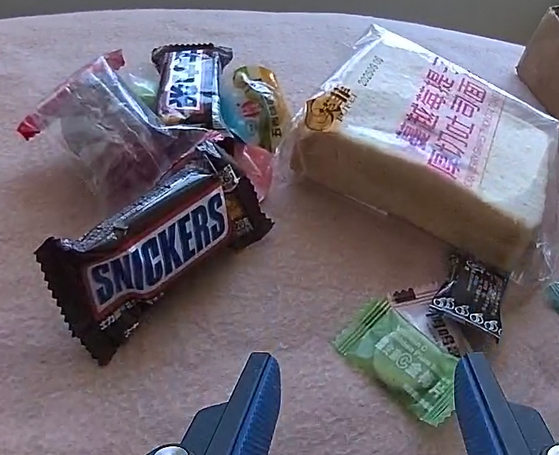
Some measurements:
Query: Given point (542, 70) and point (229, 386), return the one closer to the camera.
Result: point (229, 386)
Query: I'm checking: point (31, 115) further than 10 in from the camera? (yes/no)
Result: no
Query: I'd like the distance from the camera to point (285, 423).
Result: about 5.3 in
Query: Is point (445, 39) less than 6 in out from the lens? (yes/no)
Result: no
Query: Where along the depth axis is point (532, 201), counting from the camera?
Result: about 6.9 in
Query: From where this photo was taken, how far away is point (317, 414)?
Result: about 5.5 in
